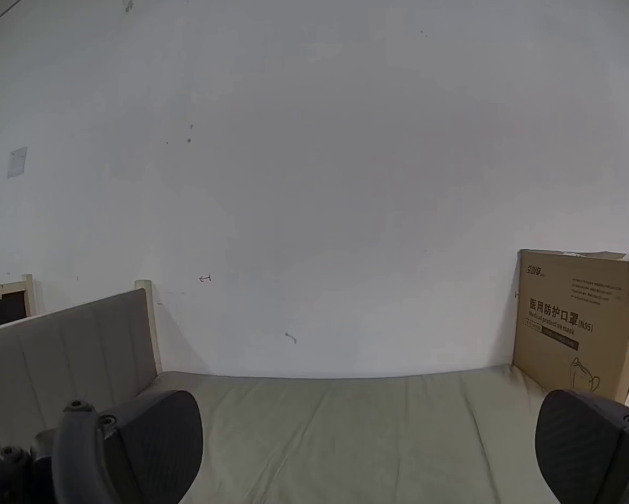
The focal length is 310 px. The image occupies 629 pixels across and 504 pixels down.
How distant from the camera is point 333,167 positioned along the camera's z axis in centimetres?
109.2

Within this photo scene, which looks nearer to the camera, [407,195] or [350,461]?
[350,461]

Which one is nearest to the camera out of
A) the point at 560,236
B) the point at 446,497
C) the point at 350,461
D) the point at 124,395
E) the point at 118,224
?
the point at 446,497

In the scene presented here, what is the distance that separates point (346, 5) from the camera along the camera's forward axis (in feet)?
3.44

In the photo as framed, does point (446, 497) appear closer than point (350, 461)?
Yes

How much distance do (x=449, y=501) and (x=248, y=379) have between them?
844 millimetres

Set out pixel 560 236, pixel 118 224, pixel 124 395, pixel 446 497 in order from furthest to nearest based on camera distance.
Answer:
pixel 118 224, pixel 560 236, pixel 124 395, pixel 446 497

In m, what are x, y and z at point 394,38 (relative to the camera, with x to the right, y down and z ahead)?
(0.293, -0.889, 1.039)

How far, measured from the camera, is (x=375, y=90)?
1061mm

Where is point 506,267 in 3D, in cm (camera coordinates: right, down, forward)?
(76.2, 6.3, 105.7)

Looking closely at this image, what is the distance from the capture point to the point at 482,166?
1.04m

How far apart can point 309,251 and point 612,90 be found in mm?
1746

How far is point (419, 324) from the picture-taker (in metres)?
1.09

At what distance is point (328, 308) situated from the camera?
1115 millimetres

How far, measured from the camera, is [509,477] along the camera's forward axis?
18.15 inches

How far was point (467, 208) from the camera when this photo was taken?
1057 millimetres

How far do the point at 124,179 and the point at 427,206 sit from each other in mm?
1257

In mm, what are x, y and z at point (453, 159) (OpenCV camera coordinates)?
(519, -356, 1051)

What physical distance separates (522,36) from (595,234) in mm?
1006

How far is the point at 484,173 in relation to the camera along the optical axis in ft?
3.42

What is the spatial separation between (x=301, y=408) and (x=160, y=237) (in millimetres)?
832

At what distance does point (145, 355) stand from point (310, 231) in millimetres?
804

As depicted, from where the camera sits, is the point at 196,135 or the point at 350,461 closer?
the point at 350,461
